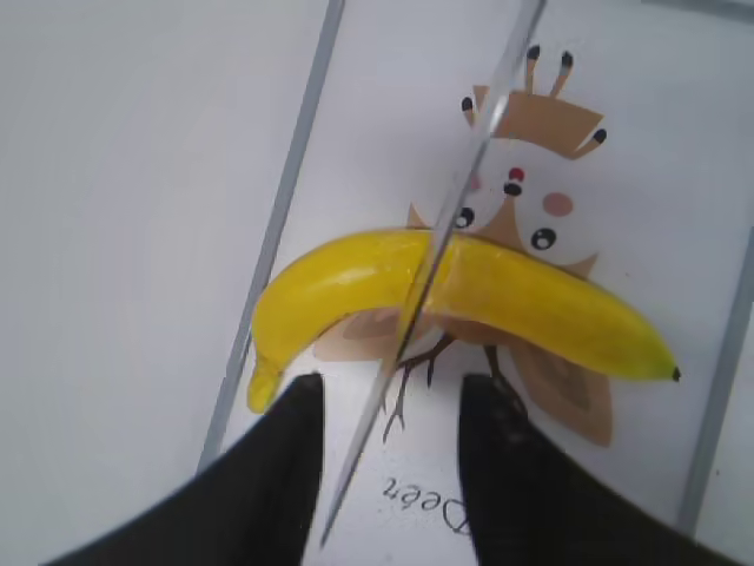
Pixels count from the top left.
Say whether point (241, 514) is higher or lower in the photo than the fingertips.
lower
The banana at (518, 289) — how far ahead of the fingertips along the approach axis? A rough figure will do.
5 inches
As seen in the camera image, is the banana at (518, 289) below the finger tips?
no
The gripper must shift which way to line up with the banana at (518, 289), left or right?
right
